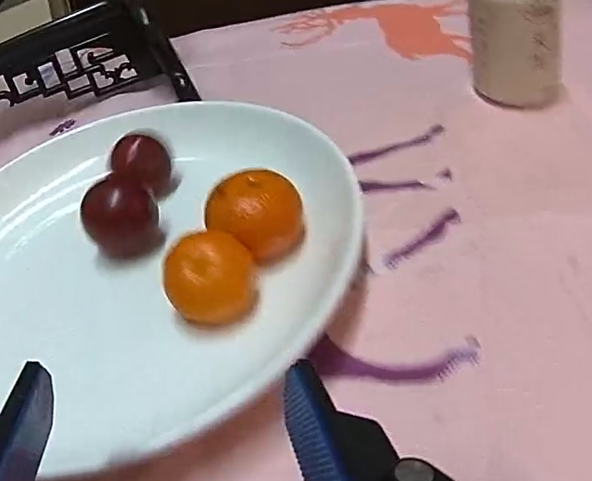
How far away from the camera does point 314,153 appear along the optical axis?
0.883 ft

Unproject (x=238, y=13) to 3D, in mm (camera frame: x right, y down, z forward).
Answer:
(-107, -487, 1057)

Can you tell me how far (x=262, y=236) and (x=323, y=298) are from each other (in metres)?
0.051

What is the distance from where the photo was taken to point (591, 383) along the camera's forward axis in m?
0.170

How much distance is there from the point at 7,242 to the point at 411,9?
42.6 cm

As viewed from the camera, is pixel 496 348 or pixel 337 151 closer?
pixel 496 348

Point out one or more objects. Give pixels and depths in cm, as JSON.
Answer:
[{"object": "white plate", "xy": [9, 315], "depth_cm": 24.5}, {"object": "pale drink can", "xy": [516, 32], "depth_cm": 28.7}]

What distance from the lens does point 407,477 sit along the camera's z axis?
0.263 feet

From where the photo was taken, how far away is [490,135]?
0.303 metres

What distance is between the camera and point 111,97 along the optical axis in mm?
454

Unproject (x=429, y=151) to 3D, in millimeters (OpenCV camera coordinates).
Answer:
(79, -51, 299)

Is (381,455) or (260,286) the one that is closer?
(381,455)

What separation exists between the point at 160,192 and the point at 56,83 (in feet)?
0.774

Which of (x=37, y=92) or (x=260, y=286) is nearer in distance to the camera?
(x=260, y=286)

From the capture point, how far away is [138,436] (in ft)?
0.588

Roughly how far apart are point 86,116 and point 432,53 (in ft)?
1.007

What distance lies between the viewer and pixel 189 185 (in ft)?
0.989

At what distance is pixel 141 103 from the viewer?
43.4cm
